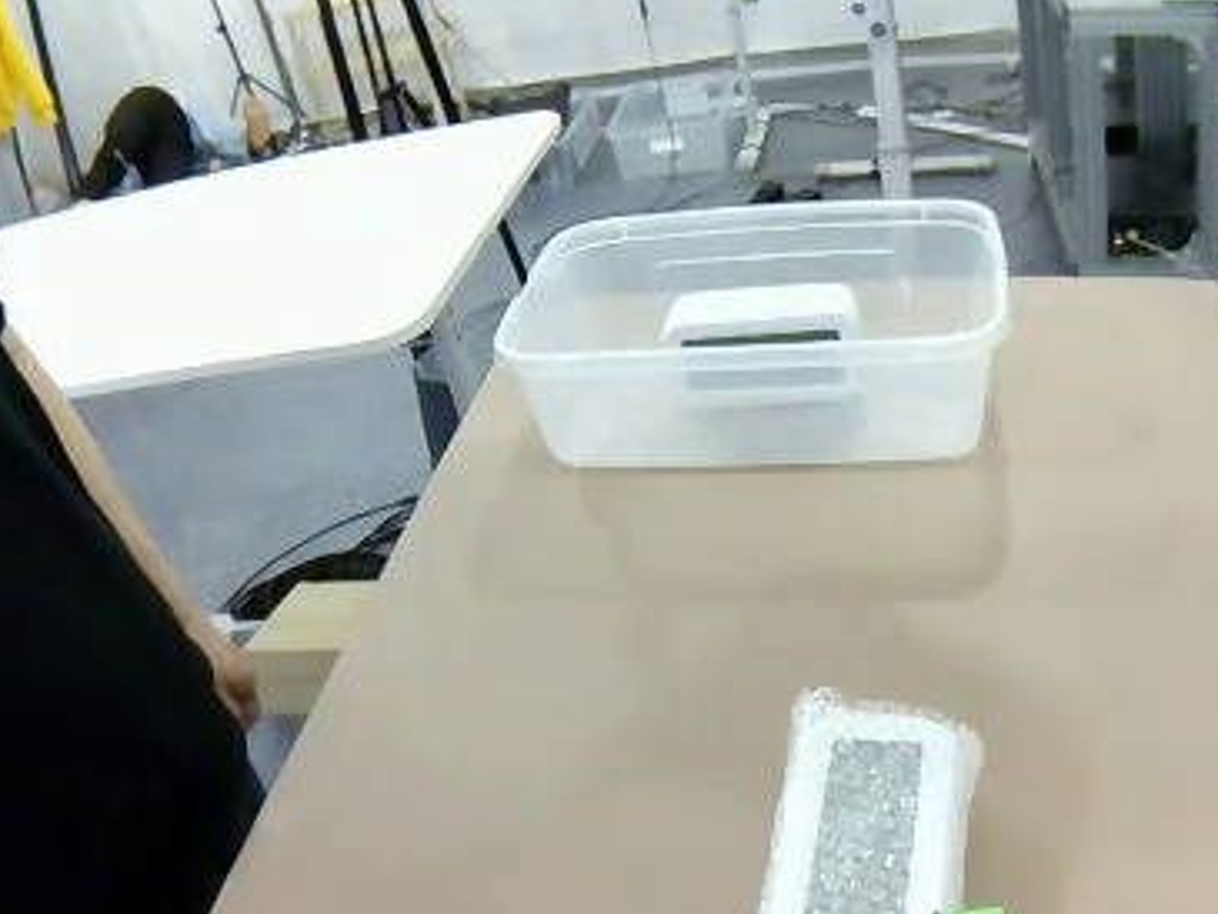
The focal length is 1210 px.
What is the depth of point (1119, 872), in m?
0.510
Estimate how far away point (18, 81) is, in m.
3.462
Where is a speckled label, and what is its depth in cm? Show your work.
Position in the image: (865, 868)
Endpoints: (820, 840), (913, 851)
Size in pixels = sqrt((913 - 820)^2 + (851 - 840)^2) = 94 px
True size ≈ 3.9 cm
Depth = focal length * true size / size in pixels = 1210 * 3.9 / 94 = 50.2 cm
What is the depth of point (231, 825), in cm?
81.9
